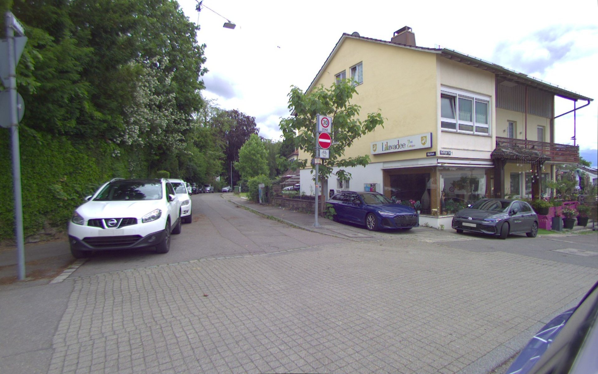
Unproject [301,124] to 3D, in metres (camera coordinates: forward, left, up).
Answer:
(13.15, -0.27, 2.41)

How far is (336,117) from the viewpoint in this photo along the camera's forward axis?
12.6 metres

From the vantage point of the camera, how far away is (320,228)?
1064 centimetres

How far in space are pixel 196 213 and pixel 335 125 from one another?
781 centimetres

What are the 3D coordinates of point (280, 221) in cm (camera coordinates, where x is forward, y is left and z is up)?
(1280, 61, -150)

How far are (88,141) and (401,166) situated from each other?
12.3 metres

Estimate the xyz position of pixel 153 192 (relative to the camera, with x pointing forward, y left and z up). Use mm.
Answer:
(8172, 3750, -222)

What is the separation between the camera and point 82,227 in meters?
5.74

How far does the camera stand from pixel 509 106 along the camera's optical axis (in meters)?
18.4

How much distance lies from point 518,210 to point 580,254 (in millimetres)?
3442

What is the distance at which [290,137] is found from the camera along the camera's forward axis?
14.1 m

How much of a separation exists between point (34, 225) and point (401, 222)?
10.7m

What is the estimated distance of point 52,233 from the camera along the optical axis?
802 centimetres

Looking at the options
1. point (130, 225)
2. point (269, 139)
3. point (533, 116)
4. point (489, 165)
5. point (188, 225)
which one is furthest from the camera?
point (269, 139)

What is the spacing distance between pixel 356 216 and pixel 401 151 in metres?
4.17

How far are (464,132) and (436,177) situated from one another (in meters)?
2.50

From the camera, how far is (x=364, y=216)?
1199 centimetres

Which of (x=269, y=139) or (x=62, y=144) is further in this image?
(x=269, y=139)

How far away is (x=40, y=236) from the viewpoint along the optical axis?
305 inches

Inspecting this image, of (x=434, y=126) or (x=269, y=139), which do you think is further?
(x=269, y=139)

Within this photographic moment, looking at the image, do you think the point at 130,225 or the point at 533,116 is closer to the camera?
the point at 130,225

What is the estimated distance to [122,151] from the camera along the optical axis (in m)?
11.3

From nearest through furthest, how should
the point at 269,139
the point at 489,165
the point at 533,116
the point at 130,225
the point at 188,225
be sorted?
the point at 130,225 → the point at 188,225 → the point at 489,165 → the point at 533,116 → the point at 269,139
